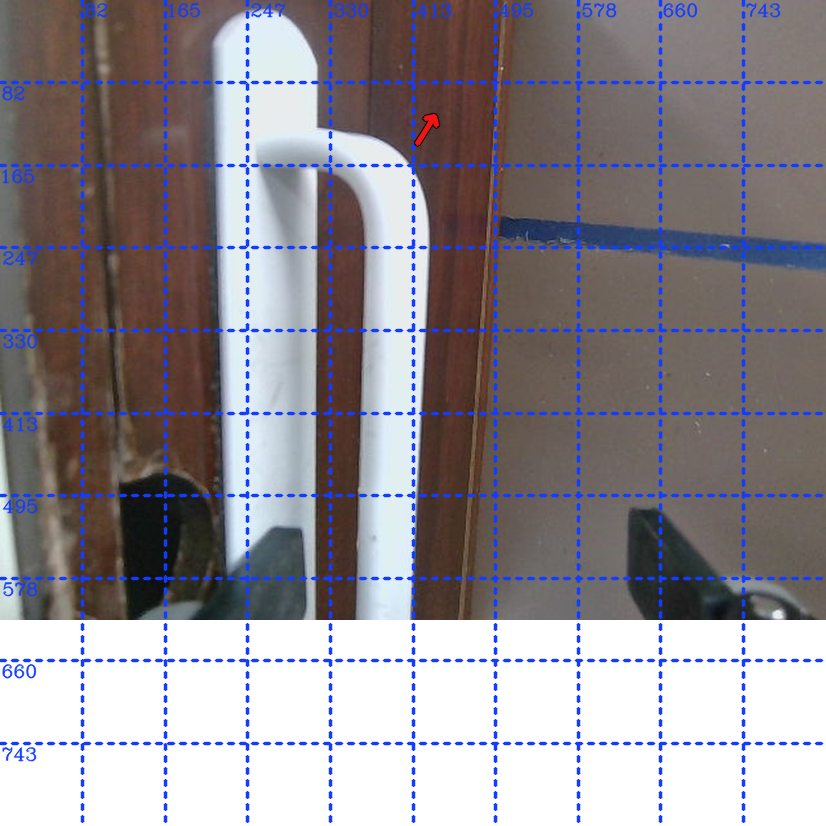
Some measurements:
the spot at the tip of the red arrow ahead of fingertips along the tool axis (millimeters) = 46
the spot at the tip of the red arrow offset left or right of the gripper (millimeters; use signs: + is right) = -6
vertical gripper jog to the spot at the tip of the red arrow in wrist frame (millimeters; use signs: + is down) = -117
